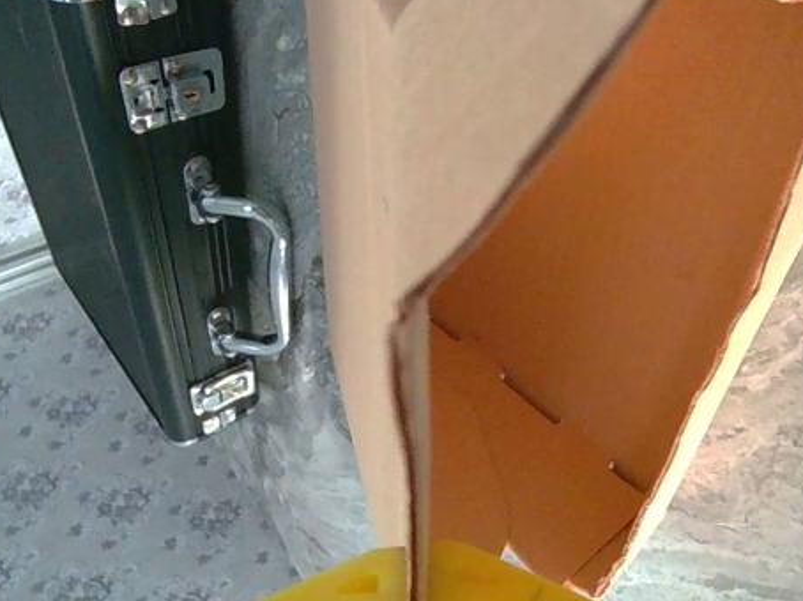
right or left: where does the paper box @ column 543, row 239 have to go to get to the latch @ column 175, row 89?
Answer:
left
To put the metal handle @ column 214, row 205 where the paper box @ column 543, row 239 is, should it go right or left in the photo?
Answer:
right
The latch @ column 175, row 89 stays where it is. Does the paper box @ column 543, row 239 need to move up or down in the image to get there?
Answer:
up
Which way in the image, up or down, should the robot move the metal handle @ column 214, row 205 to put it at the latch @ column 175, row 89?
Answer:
up
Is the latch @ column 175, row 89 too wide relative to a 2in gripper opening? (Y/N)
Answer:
N
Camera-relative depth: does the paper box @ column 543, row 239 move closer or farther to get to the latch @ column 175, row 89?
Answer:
farther
